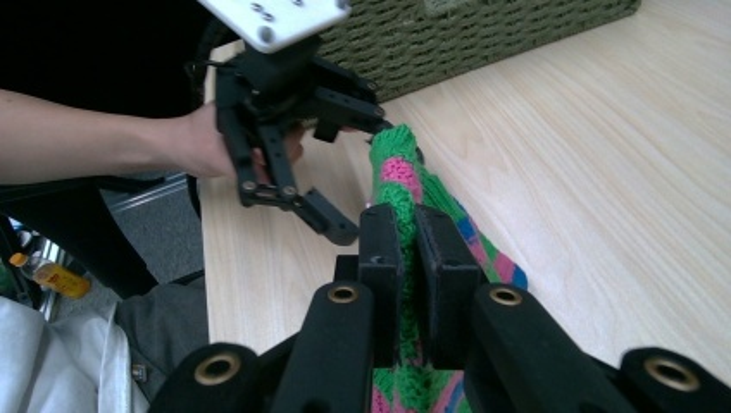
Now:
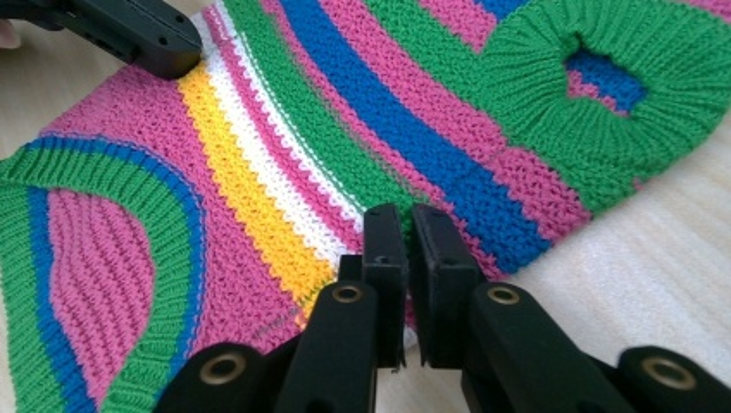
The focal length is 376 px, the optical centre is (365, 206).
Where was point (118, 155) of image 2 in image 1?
hidden
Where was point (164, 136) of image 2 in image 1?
hidden
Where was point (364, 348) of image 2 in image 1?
on the gripper
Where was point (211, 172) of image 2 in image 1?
hidden
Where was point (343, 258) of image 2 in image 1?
on the gripper
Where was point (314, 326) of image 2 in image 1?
on the gripper
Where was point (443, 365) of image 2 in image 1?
on the gripper
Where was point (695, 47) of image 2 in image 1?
out of view
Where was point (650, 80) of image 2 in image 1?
out of view
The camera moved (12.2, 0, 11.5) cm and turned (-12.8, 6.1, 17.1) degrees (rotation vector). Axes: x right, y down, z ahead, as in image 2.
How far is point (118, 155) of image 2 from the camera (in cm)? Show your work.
In image 1: hidden, so can't triangulate
Depth ~ 14.7 cm
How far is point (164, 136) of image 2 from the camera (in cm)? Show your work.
In image 1: hidden, so can't triangulate
Depth ~ 14.6 cm
